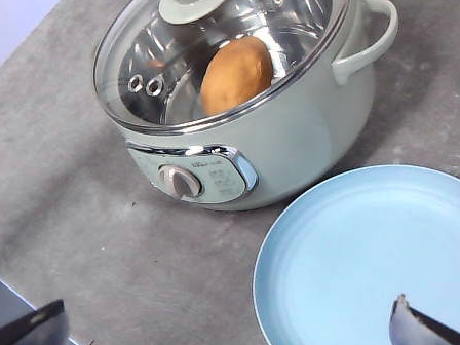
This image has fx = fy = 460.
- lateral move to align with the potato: 0.9cm right
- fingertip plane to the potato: 31.8cm
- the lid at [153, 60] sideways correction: 7.6cm left
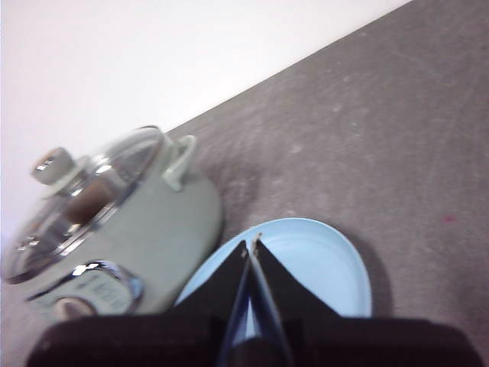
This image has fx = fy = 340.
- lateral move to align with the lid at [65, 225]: 24.3cm left
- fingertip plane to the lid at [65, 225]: 28.9cm
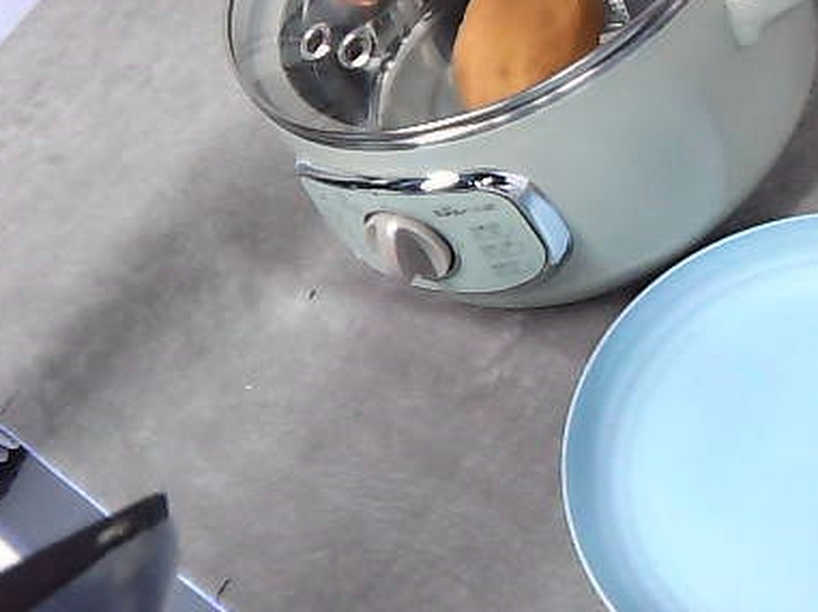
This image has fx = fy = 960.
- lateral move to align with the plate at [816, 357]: 12.2cm right
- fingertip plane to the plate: 24.7cm
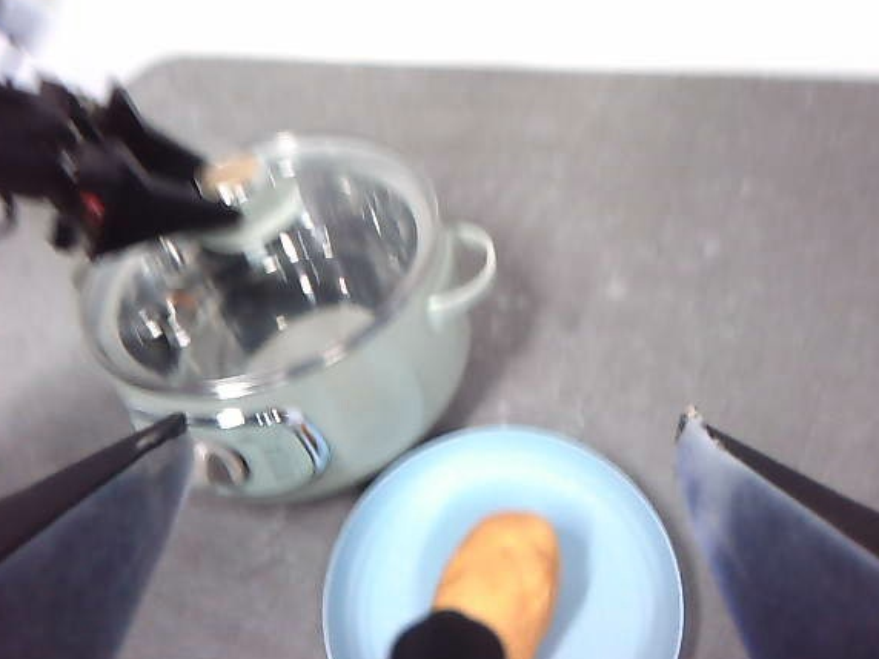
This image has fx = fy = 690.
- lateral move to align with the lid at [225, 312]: 15.9cm left
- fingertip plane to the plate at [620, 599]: 18.8cm
